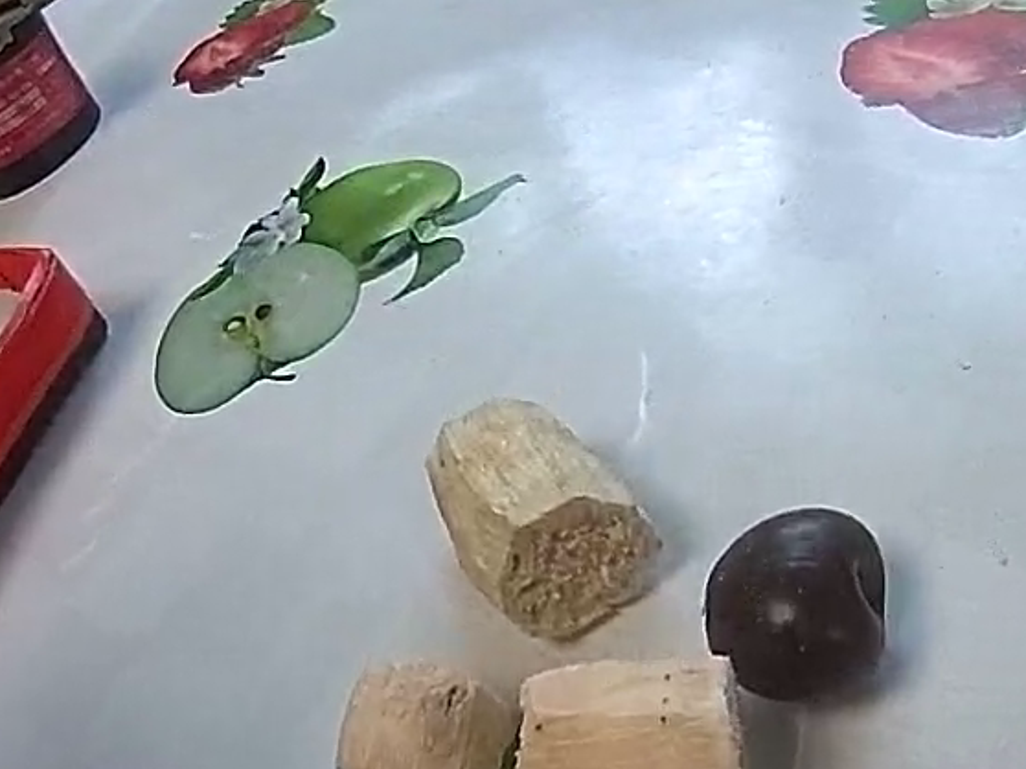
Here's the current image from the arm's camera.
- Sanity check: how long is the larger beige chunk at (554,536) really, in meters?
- 0.042 m
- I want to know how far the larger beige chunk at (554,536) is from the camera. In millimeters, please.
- 173 mm
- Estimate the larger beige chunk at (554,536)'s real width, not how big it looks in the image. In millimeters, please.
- 27 mm
